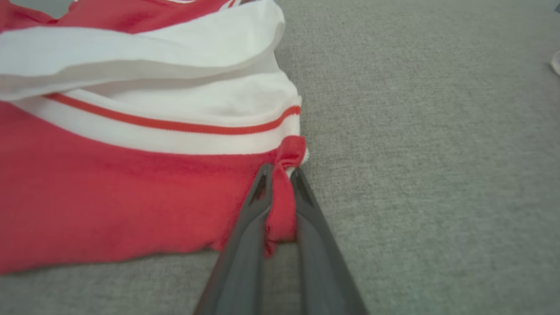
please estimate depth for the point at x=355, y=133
Approx. 10.9 cm.

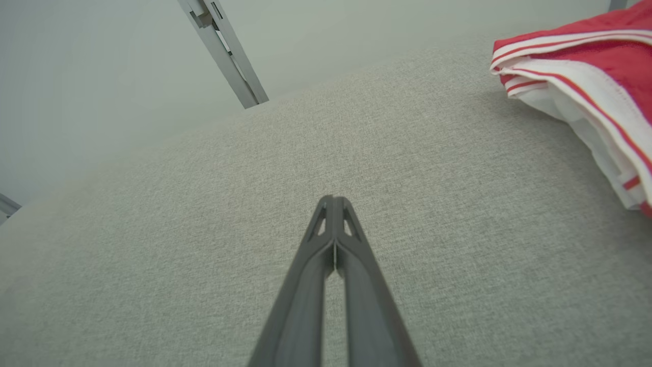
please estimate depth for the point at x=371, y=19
Approx. 58.6 cm.

